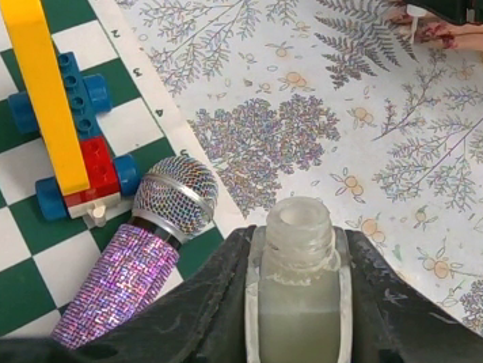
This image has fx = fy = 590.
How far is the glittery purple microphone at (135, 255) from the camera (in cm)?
34.3
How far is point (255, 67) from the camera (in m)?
0.457
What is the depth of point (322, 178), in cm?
43.3
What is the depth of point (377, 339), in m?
0.081
